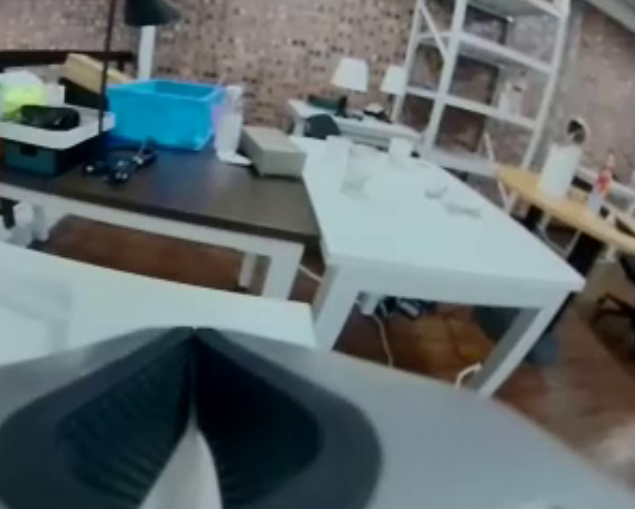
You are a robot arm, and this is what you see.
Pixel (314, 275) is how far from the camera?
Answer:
6.1 feet.
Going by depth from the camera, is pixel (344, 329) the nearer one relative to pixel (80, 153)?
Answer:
No.
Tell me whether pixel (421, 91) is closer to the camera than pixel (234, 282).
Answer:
No.
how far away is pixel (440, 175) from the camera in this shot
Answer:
3.8 feet.
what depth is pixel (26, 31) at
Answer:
5.3 feet.
